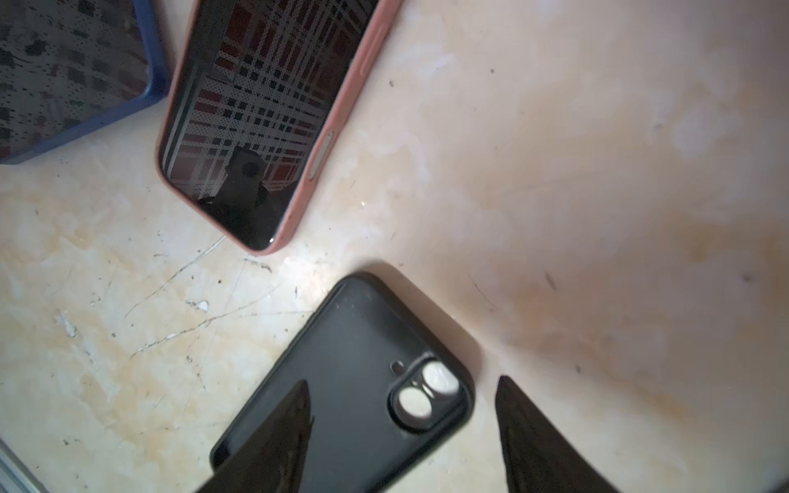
When the black phone case at pixel (363, 331) and the pink case at pixel (324, 146) are compared, the object closer to the robot's fingertips is the black phone case.
from the camera's view, the pink case at pixel (324, 146) is, relative to the blue case at pixel (80, 50), on the right.
Sliding the blue case at pixel (80, 50) over to the pink case at pixel (324, 146) would move it in the image in this vertical direction: down.
